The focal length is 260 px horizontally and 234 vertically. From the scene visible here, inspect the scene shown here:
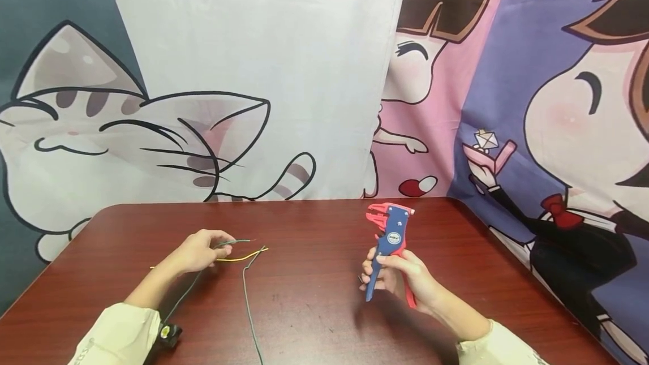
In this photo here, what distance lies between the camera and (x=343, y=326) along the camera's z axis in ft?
1.516

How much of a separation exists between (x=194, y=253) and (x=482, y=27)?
2.361 ft

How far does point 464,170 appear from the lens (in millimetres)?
731

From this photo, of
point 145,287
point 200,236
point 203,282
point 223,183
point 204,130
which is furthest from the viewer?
point 223,183

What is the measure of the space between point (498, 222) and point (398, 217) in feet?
1.301

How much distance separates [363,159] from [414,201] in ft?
0.792

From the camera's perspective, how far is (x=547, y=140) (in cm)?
48.3

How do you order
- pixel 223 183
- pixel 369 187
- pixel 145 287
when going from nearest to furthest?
pixel 145 287 → pixel 223 183 → pixel 369 187

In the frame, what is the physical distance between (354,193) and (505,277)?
1.323 feet

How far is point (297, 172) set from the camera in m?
0.696

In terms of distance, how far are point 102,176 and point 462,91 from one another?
34.19 inches

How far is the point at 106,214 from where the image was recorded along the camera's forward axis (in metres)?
0.648

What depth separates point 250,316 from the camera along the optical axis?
462 mm

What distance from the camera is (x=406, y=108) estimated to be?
629 millimetres

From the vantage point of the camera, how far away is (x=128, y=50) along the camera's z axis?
46.8 centimetres

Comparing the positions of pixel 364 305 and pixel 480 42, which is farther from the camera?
pixel 480 42

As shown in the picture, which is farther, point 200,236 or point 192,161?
point 192,161

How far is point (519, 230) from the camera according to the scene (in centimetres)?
60.5

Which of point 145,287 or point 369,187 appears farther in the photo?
point 369,187

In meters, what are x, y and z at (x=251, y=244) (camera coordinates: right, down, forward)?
(-0.165, 0.155, 0.590)

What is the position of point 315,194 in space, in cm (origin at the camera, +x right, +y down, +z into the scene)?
(-2.6, 3.7, 75.6)

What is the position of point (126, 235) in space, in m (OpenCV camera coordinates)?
(-0.469, 0.140, 0.609)

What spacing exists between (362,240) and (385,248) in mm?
205
